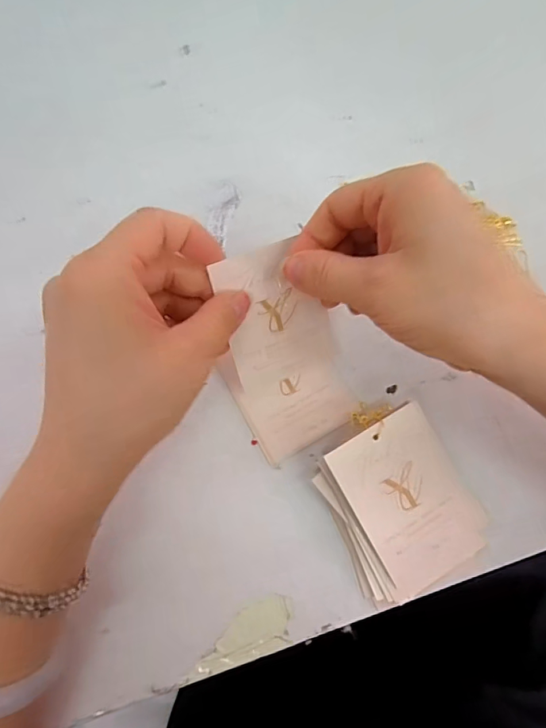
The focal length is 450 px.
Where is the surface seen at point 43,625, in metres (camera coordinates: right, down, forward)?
(-0.102, 0.117, 0.201)

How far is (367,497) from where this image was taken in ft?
0.782

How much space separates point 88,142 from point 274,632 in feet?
1.149

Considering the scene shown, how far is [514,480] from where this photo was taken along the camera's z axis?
0.261 metres

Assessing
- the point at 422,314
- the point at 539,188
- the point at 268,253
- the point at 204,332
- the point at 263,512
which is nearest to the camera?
the point at 422,314

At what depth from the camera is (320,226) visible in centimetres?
20.9

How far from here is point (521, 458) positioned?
26.3 cm

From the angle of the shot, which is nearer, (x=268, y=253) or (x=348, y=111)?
(x=268, y=253)

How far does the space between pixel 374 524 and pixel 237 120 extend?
294 millimetres

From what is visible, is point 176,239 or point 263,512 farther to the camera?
point 263,512

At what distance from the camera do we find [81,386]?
17.2 centimetres

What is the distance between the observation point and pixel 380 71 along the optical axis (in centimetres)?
34.3

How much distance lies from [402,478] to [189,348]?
135mm

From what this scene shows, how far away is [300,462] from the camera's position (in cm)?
26.5

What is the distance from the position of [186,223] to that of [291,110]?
19.0cm

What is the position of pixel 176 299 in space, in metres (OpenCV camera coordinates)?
(-0.050, -0.033, 0.232)

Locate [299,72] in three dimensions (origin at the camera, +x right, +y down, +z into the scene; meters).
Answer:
(0.021, -0.226, 0.348)

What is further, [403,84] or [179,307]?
[403,84]

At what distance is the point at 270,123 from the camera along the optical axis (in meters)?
0.334

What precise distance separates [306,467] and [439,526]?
78 mm

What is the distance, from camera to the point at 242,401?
0.271 meters

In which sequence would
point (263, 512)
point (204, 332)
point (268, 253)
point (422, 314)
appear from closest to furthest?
point (422, 314)
point (204, 332)
point (268, 253)
point (263, 512)
